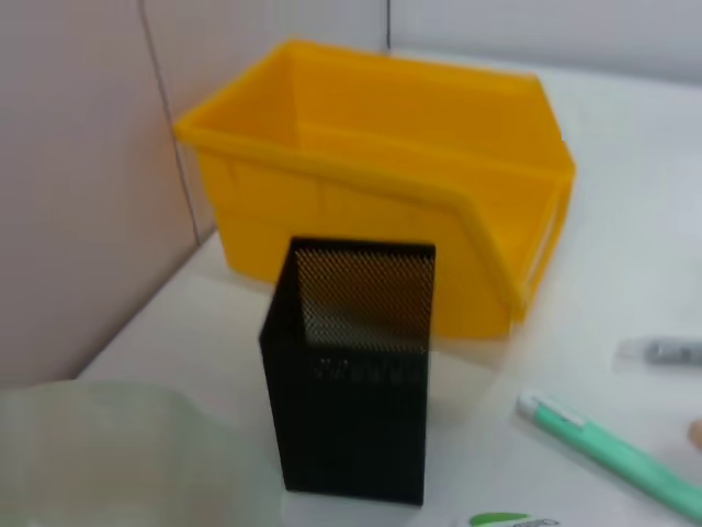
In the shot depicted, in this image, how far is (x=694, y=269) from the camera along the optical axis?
46.7 centimetres

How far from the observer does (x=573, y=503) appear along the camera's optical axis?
33.8cm

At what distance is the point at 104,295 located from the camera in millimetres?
431

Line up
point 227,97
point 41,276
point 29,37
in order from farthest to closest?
point 227,97 > point 41,276 > point 29,37

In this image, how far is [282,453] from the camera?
0.328 meters

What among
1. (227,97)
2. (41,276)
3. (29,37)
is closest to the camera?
(29,37)

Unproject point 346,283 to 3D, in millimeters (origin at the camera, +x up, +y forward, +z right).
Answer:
(-9, 342, 1)

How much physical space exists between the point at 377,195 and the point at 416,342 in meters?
0.082

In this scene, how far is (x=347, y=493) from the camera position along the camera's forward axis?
1.126ft

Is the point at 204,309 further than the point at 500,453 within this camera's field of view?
Yes

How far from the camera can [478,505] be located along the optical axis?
33.9 centimetres

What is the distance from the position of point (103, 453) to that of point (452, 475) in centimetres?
17.7

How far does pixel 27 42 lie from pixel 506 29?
1.759ft

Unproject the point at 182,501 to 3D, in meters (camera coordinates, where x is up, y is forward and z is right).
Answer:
(-0.111, 0.319, -0.076)

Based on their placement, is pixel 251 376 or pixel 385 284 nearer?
pixel 385 284

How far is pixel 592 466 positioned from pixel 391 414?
129mm

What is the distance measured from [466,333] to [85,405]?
0.218 m

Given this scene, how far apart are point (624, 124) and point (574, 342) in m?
0.288

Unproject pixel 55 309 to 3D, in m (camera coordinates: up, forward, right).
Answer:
(-0.025, 0.394, -0.169)

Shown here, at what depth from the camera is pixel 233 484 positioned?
0.302m

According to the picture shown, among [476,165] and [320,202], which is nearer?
[320,202]

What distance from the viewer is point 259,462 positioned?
11.85 inches

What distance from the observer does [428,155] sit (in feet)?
1.581
